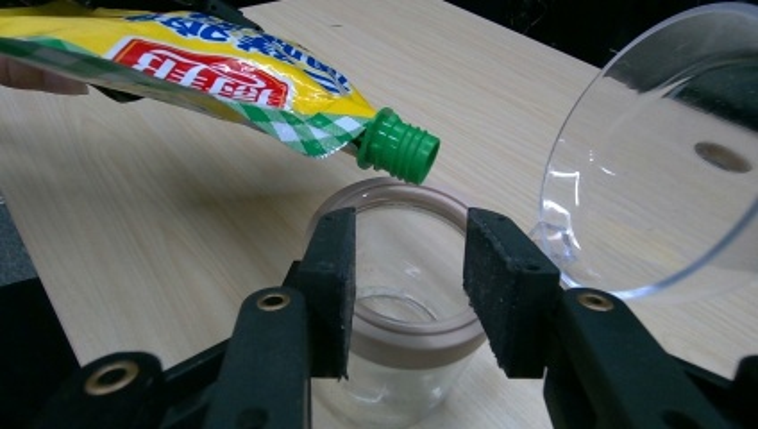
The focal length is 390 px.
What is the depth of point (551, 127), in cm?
38.8
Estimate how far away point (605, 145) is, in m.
0.140
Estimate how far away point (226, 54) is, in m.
0.121
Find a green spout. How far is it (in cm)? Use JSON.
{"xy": [399, 145], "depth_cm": 11.5}
